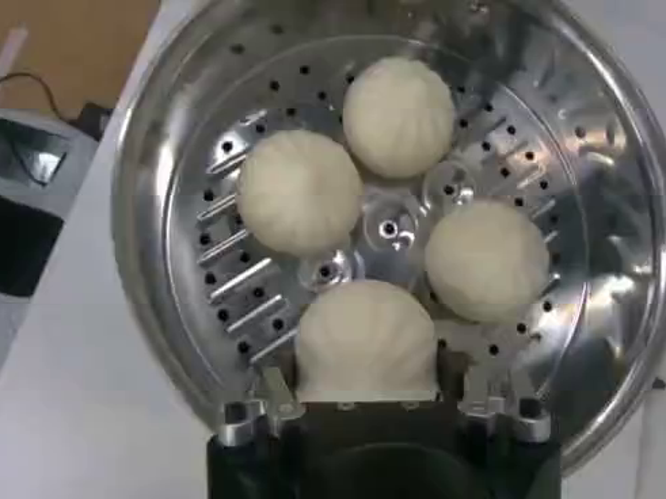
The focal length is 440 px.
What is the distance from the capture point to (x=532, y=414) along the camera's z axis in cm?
12.1

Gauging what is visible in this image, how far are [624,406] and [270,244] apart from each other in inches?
7.68

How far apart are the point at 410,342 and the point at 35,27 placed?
148.4 cm

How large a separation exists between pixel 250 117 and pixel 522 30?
0.182 metres

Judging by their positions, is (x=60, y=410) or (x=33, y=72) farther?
(x=33, y=72)

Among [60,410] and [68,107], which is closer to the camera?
[60,410]

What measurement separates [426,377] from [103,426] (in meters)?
0.323

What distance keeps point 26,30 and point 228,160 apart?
1317 millimetres

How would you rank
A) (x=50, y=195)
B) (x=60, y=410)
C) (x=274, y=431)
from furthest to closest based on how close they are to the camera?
(x=50, y=195) > (x=60, y=410) > (x=274, y=431)

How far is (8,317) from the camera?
2.777ft

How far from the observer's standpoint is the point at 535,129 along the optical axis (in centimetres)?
31.0

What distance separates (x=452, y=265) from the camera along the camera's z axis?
0.251 meters

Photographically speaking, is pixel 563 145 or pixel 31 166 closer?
pixel 563 145

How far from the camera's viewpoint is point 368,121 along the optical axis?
0.863ft

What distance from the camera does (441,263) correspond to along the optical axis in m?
0.256

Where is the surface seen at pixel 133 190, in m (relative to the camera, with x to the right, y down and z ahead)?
(-0.094, -0.028, 0.212)

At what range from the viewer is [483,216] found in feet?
0.835

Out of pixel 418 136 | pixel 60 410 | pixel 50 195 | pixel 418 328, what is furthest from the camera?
pixel 50 195

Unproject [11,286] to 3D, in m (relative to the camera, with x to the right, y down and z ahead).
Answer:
(-0.604, 0.070, 0.840)

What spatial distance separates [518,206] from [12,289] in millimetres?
918

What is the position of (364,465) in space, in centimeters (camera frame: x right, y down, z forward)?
(0.7, 5.0, 10.1)

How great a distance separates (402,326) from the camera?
18.6 centimetres

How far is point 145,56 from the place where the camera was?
461 millimetres
